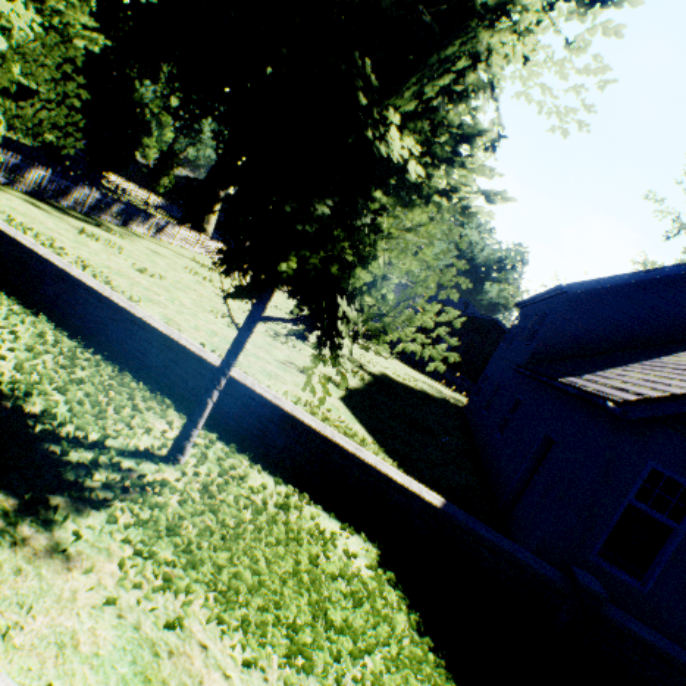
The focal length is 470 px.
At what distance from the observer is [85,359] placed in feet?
23.5

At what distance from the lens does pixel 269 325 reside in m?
19.5

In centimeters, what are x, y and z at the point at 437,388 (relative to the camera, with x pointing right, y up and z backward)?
(610, -290, -3103)

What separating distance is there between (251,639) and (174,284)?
48.3ft

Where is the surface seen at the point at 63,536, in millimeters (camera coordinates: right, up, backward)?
(-2313, -1594, -3941)

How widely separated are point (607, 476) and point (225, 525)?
6843 mm

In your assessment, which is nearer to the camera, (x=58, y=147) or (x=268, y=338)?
(x=268, y=338)

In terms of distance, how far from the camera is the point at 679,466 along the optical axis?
8.33 meters

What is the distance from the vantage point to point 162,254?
73.1 ft

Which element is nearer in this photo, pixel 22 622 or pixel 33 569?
pixel 22 622

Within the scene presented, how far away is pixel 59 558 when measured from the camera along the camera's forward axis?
12.2 feet

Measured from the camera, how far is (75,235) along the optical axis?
1567cm

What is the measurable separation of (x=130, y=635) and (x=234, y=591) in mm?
1034

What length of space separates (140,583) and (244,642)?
0.96 m

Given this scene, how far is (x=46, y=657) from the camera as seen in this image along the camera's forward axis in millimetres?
3025

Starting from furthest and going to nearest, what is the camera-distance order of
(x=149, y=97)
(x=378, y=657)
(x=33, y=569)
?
(x=149, y=97) > (x=378, y=657) > (x=33, y=569)

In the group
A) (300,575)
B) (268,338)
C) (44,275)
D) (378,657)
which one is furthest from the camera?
(268,338)

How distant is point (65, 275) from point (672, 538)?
38.1ft

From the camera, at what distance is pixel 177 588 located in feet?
13.2

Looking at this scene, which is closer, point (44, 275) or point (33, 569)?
point (33, 569)

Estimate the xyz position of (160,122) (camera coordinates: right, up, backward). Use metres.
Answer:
(-27.60, 33.39, -68.79)

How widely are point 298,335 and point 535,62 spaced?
331 cm

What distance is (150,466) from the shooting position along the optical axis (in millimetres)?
5538
